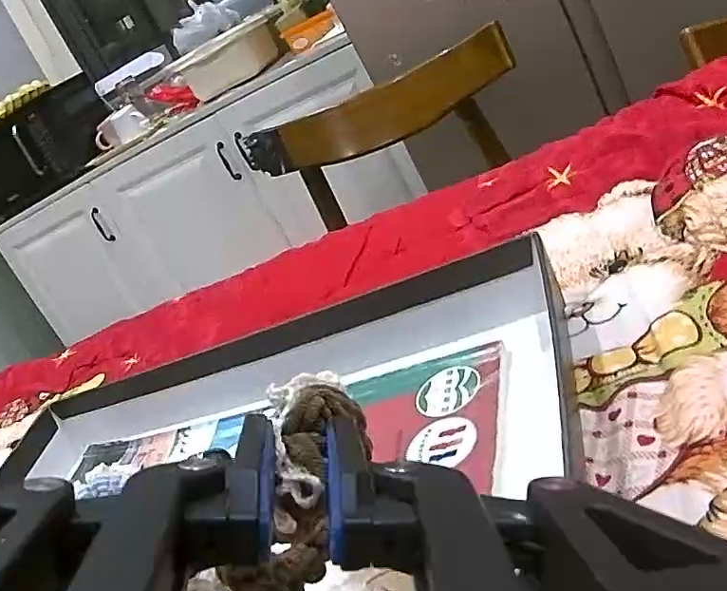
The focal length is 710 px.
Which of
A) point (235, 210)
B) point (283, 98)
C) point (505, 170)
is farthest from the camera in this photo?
point (235, 210)

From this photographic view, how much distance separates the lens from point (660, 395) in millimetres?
247

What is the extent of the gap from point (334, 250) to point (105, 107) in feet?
6.042

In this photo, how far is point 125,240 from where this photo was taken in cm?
196.2

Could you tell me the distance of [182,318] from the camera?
55.7 cm

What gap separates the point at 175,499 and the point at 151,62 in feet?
7.193

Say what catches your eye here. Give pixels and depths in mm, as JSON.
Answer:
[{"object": "brown scrunchie", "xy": [302, 495], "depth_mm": 128}]

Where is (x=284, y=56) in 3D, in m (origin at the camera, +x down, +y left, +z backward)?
(-0.656, 0.212, -1.864)

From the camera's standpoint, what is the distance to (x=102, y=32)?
2157mm

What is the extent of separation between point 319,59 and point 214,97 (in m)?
0.338

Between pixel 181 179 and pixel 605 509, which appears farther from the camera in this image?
pixel 181 179

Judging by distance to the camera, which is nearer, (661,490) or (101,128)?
(661,490)

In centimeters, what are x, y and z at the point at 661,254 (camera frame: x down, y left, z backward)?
(-1.8, -14.3, -31.9)

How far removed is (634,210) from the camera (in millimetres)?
354

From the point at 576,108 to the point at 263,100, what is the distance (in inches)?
31.70

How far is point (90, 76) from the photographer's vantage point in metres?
2.206

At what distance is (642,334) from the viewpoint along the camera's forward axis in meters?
0.281

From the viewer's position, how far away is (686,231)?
1.047ft
